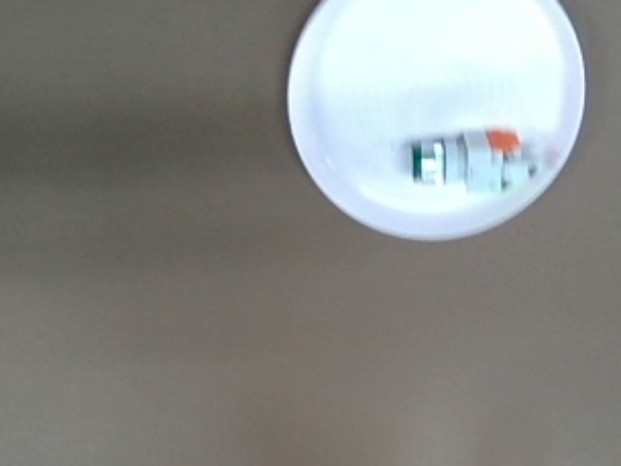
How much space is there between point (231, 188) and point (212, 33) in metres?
0.103

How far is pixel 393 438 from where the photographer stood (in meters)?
0.643

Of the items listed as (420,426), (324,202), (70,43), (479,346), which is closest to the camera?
(70,43)

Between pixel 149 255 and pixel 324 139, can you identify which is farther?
pixel 149 255

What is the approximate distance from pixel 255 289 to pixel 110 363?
135 mm

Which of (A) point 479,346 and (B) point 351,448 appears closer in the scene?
(A) point 479,346

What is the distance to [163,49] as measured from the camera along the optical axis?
0.510m

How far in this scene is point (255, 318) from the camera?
597 mm

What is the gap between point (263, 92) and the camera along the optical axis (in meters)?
0.518

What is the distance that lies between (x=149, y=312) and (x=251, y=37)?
220 millimetres

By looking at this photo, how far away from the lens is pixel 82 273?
23.12 inches

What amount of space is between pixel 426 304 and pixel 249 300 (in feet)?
0.432

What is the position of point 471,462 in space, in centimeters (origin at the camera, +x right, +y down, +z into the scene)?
(13.8, 19.8, 65.3)

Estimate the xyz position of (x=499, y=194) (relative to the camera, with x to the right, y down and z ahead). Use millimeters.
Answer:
(126, -25, 521)

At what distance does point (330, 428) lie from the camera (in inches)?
25.28

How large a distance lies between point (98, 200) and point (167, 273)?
71mm

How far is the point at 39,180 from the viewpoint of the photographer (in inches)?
21.85

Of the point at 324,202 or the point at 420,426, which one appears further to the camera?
the point at 420,426

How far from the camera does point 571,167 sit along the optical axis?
1.728 ft

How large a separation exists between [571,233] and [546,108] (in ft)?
0.321

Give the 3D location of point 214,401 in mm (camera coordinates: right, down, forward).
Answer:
(-77, 137, 635)

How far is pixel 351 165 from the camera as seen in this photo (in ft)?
1.739

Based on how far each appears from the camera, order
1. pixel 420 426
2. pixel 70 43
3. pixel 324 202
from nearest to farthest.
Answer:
pixel 70 43
pixel 324 202
pixel 420 426
